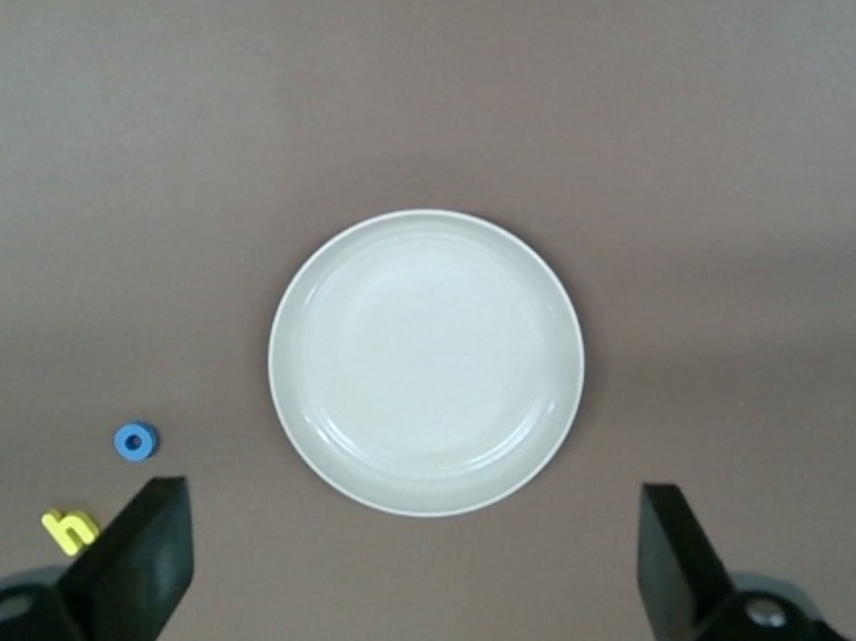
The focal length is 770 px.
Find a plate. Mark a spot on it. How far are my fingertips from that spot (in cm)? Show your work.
Where the fingertips would meet: at (422, 500), depth ≈ 16.4 cm
Plate: at (430, 361), depth ≈ 49.9 cm
Ahead = object depth − fingertip depth = 49.9 − 16.4 = 33.5 cm
Right of the fingertips ≈ -1.6 cm
Down from the fingertips ≈ 3.1 cm
Straight-line distance = √(ahead² + right² + down²) = √(33.5² + (-1.6)² + 3.1²) = 33.7 cm
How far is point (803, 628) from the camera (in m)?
0.101
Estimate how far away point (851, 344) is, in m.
0.501
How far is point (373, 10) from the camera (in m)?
0.481
